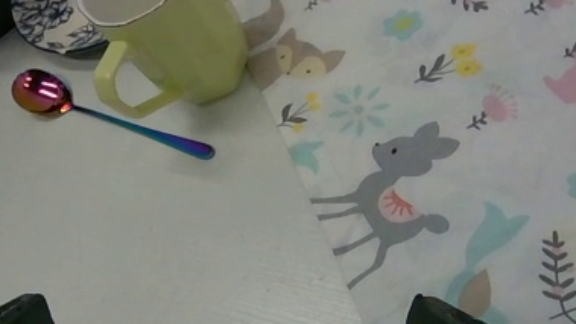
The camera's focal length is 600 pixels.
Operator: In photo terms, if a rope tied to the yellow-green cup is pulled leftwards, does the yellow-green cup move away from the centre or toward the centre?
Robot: Away from the centre.
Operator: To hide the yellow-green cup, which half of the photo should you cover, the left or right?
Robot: Left.
